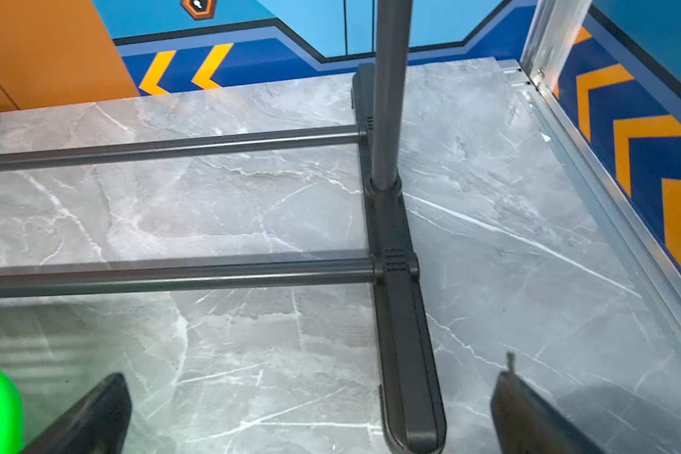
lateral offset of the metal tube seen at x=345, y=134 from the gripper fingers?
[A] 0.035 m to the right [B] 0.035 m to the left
A
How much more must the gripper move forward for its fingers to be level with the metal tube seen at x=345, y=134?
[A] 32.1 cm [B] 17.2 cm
A
